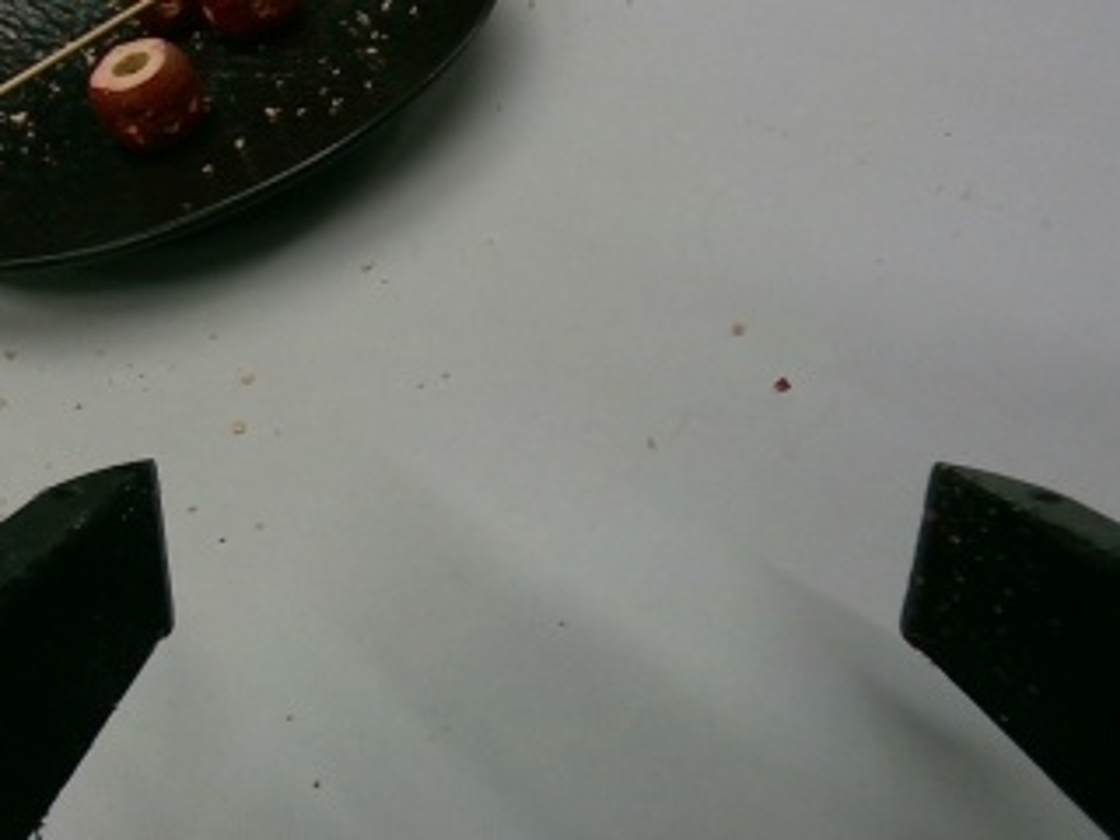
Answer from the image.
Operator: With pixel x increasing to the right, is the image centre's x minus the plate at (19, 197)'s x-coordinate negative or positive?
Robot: positive
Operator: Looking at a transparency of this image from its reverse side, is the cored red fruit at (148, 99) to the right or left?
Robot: right
